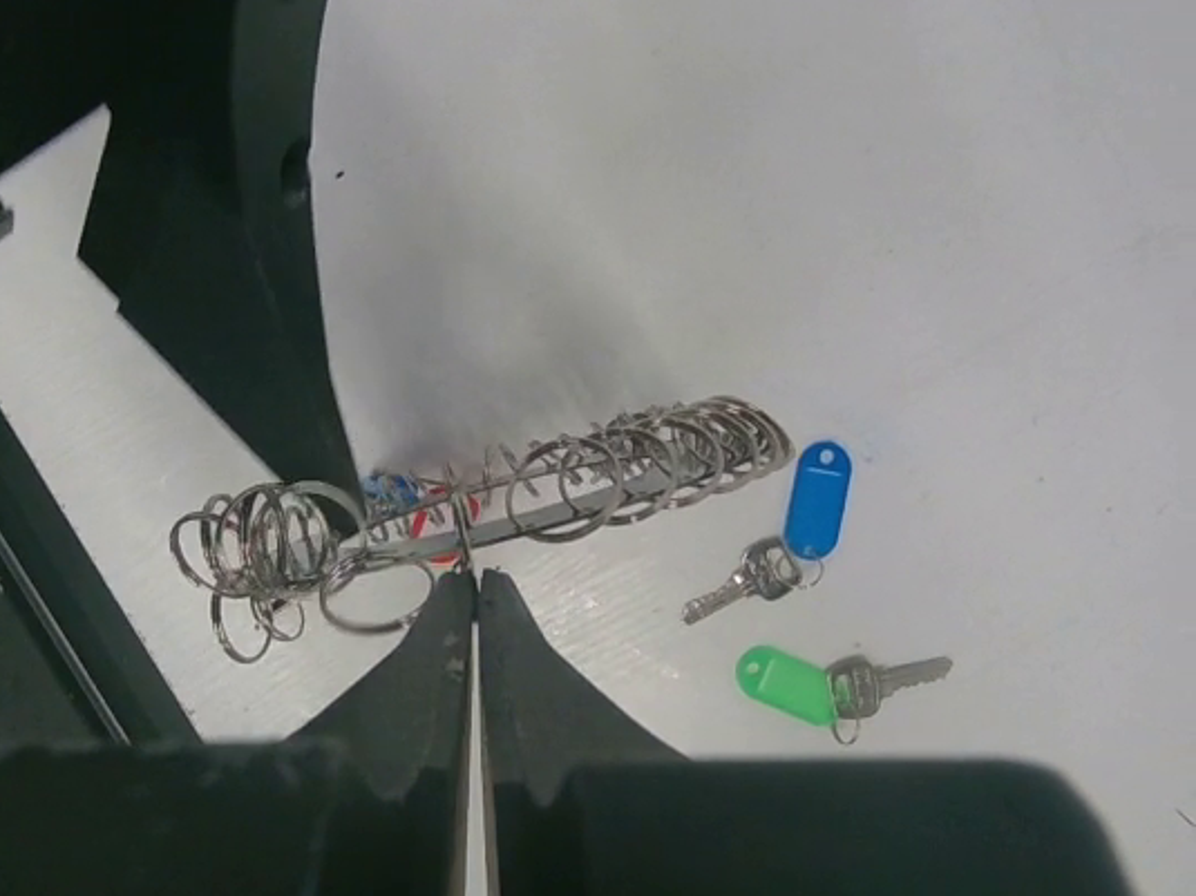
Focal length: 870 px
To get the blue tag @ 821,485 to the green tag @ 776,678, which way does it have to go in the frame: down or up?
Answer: Down.
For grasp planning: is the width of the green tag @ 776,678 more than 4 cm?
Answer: Nope.
